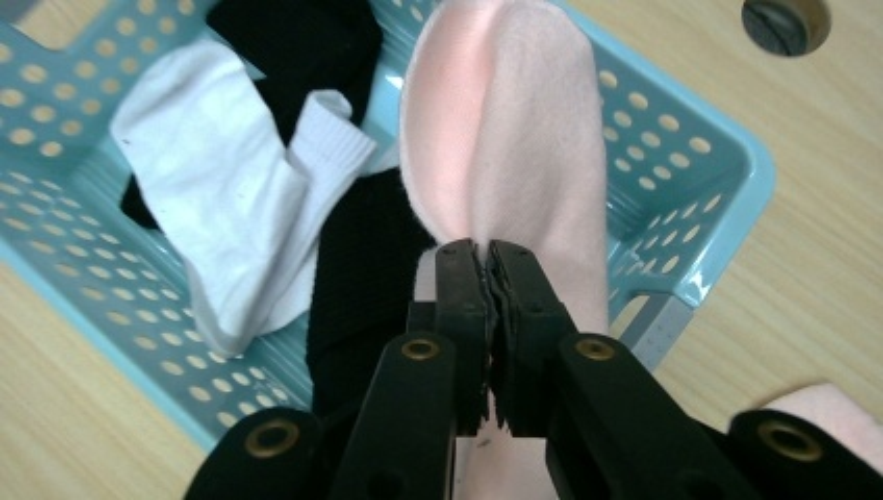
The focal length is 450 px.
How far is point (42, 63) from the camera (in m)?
0.209
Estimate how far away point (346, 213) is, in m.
0.218
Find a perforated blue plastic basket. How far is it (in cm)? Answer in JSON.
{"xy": [690, 165], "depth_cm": 19.1}
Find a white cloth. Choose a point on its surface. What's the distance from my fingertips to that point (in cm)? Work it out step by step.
Where the fingertips would meet: pixel (476, 276), depth ~ 11.2 cm
White cloth: pixel (244, 194), depth ~ 21.6 cm
Forward = object depth - fingertip depth = 21.6 - 11.2 = 10.4 cm
Right of the fingertips ~ -10.3 cm
Down from the fingertips ~ -3.3 cm
Total distance = sqrt(forward**2 + right**2 + down**2) = sqrt(10.4**2 + (-10.3)**2 + (-3.3)**2) = 15.0 cm
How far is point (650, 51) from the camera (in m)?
0.258
